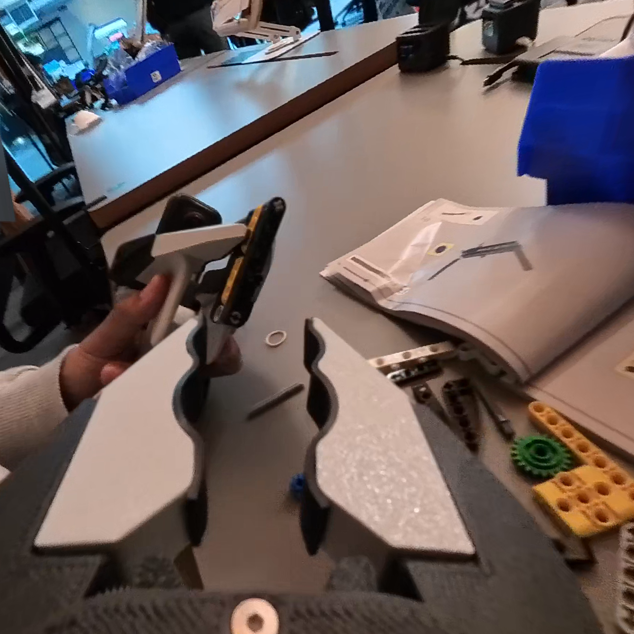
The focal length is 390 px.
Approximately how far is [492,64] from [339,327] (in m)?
0.505

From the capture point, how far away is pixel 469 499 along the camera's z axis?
72mm

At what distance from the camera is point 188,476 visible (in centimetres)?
6.8

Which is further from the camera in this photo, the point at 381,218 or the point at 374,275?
the point at 381,218

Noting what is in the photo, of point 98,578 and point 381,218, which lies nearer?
point 98,578

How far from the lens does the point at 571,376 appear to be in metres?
0.214

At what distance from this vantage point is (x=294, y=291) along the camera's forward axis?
34.4 cm

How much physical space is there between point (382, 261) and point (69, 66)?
18.780 feet

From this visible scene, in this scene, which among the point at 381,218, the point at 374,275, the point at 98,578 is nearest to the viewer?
the point at 98,578

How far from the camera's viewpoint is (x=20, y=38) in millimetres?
4231

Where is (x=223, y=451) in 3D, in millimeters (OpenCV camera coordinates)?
(-60, 86, 235)

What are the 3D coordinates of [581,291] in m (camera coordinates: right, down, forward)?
(0.133, -0.011, 0.228)

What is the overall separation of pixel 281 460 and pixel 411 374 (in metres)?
0.092

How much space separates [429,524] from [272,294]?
0.297m

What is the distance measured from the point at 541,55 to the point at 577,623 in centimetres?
59.0

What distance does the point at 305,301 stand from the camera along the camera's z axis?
328mm

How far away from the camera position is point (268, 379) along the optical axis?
27.3cm

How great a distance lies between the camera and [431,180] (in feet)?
1.373

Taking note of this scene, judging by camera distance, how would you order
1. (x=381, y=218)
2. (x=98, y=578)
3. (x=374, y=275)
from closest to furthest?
(x=98, y=578) < (x=374, y=275) < (x=381, y=218)

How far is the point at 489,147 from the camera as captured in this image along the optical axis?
430 millimetres

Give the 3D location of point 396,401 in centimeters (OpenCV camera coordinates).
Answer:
(1.8, 2.0, 9.5)

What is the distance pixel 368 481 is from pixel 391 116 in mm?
596
